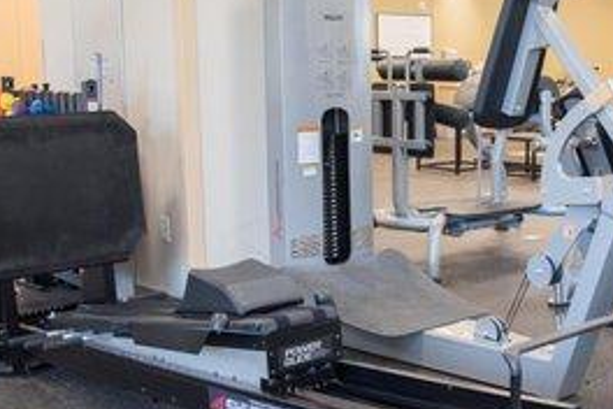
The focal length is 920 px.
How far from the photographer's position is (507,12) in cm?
327

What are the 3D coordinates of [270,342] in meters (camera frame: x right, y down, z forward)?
(-0.10, 0.42, 2.83)

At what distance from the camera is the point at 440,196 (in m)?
7.80

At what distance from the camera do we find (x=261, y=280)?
3.06 metres

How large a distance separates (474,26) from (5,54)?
8.37 metres

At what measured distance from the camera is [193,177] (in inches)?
177

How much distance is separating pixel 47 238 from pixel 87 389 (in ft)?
2.02

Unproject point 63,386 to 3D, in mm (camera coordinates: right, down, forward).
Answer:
(-939, 720, 3814)

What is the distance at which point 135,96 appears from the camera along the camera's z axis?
190 inches

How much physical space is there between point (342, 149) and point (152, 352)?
1.51 metres

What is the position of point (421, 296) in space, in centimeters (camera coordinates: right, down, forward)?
(49, 39, 390)

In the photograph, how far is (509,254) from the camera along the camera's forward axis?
234 inches

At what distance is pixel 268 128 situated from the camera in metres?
4.25

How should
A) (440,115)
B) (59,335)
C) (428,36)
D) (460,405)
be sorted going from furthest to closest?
(428,36) → (440,115) → (59,335) → (460,405)

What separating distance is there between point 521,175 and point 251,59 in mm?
5617

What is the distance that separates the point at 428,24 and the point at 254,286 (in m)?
12.8

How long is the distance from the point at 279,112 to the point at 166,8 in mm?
815

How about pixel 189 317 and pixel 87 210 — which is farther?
pixel 87 210

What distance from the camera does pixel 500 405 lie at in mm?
2563

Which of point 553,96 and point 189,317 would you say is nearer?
point 189,317

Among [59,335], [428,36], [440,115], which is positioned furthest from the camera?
[428,36]

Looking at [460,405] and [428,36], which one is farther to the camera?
[428,36]

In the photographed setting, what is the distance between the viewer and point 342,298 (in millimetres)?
3840
